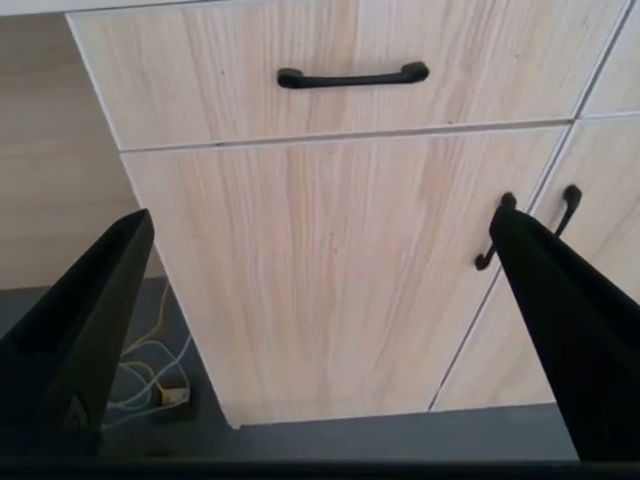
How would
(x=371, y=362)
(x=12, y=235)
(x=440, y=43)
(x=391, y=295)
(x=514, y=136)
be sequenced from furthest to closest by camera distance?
1. (x=12, y=235)
2. (x=371, y=362)
3. (x=391, y=295)
4. (x=514, y=136)
5. (x=440, y=43)

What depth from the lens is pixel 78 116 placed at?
0.863 m

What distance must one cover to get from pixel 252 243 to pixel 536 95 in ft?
1.115

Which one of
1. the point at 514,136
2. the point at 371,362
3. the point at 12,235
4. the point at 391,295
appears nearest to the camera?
the point at 514,136

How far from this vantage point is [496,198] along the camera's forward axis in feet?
1.750

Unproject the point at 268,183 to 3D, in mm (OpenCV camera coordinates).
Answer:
(-55, -60, 461)

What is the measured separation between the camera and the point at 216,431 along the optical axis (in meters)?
1.006

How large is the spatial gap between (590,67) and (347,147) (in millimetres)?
238

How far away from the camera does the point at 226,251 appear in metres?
0.537

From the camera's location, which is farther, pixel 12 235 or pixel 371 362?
pixel 12 235

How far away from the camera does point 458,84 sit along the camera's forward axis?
409mm

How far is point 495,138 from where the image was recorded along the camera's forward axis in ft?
1.525

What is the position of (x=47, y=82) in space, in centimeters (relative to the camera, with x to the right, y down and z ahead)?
(-52.5, -30.5, 80.1)

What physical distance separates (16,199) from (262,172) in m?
0.865

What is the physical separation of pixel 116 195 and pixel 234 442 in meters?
0.648

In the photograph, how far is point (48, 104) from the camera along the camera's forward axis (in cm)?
83.5

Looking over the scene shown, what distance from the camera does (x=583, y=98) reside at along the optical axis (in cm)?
44.9

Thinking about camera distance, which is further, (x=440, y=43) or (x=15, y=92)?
(x=15, y=92)

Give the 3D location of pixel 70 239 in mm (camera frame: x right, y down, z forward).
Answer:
(-667, -2, 1118)

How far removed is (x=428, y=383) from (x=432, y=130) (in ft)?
2.126

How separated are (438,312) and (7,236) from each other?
1076 millimetres

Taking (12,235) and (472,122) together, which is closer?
(472,122)

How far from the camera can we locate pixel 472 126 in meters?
0.447
